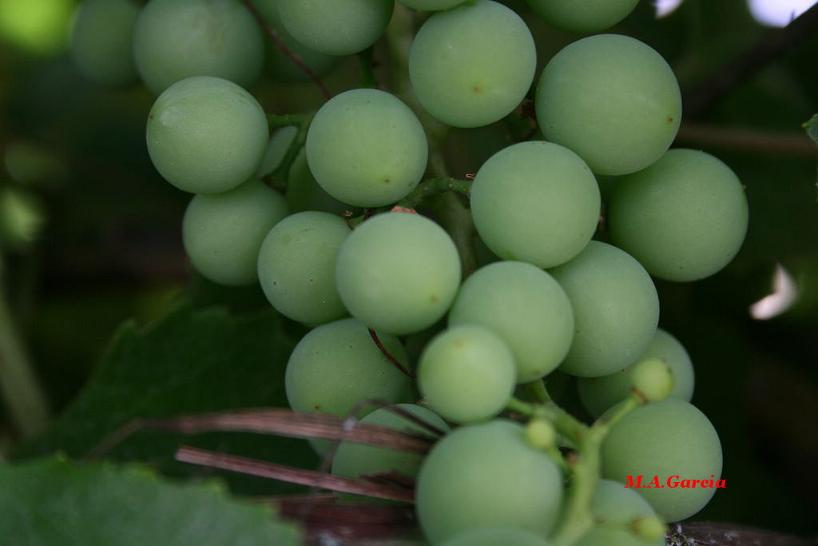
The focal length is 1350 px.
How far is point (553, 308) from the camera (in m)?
0.132
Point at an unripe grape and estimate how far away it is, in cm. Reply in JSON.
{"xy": [206, 135], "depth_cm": 14.9}
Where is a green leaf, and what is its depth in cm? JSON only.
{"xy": [184, 386], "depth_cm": 18.7}
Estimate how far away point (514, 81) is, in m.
0.144
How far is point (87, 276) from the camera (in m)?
0.249
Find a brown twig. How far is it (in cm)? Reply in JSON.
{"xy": [273, 425], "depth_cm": 12.8}
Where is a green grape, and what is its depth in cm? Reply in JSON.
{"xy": [609, 103], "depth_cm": 14.4}
